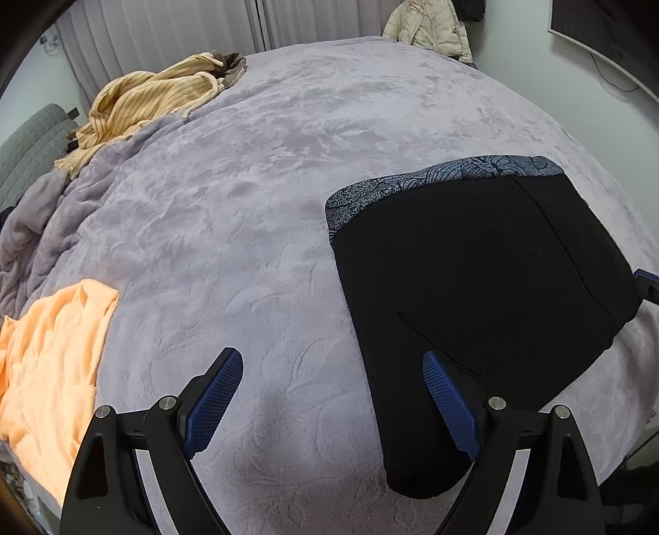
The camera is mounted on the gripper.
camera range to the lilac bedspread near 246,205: 249 mm
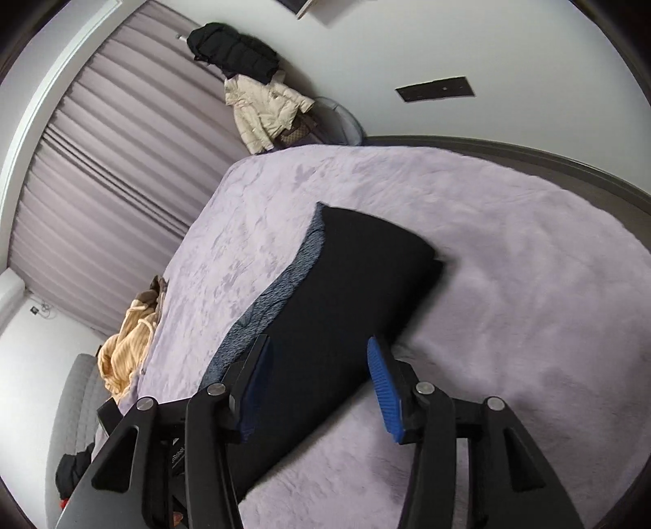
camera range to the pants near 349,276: 171 mm
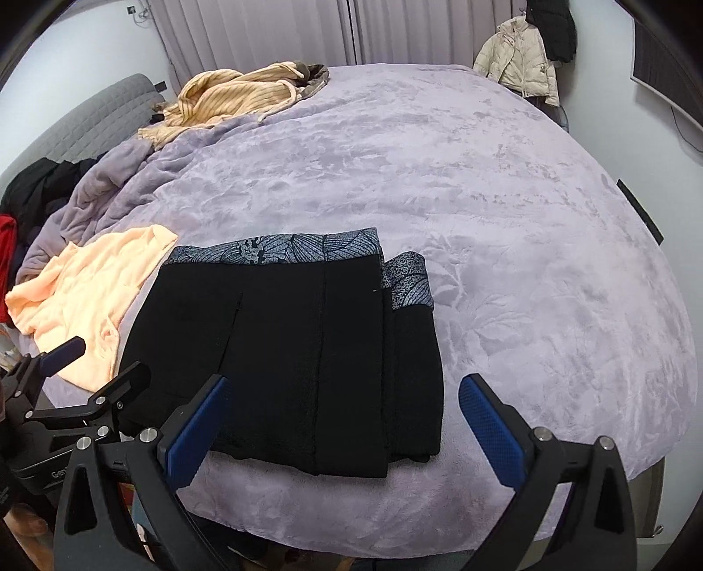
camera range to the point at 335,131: 477 mm
